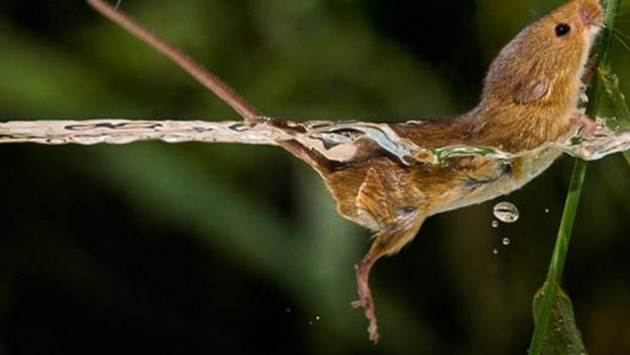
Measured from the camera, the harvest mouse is three hundred fifty-eight millimetres away.
